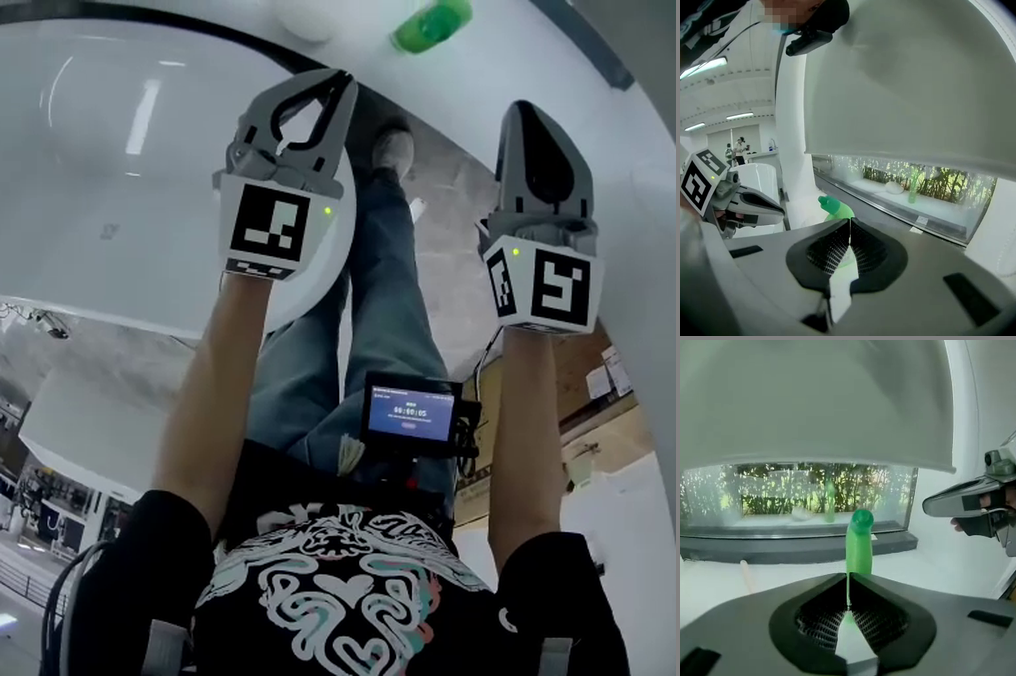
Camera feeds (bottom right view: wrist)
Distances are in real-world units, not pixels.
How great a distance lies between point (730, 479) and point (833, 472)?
42.1 centimetres

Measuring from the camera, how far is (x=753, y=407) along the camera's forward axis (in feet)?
0.584

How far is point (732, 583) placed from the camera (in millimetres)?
282

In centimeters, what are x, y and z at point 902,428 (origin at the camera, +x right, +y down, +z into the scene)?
(11.6, -16.8, 24.9)

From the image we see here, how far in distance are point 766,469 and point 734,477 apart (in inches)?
5.62

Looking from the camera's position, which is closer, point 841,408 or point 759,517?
point 841,408

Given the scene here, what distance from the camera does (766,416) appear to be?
19.0 cm

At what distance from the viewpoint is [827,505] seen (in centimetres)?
54.3

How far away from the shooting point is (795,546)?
41.0 centimetres

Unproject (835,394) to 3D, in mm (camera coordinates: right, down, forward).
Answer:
(-23, -209, 203)

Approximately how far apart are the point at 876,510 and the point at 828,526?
8.59 inches

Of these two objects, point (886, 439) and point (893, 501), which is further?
point (893, 501)

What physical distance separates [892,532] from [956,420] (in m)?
0.455

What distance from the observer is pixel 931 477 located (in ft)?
1.439

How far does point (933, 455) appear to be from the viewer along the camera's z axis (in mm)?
279

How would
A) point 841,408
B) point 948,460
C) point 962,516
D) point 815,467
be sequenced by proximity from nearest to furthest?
point 962,516
point 841,408
point 948,460
point 815,467

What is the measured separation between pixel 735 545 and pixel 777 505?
215 millimetres

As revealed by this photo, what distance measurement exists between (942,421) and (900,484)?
30.7 cm

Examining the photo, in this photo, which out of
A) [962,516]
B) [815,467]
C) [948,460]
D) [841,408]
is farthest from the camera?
[815,467]

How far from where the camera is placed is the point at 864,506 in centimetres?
56.7

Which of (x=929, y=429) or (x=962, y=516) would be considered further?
(x=929, y=429)

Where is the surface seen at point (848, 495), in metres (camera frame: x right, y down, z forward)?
(0.000, -0.051, 0.544)

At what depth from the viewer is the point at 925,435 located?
0.261 metres
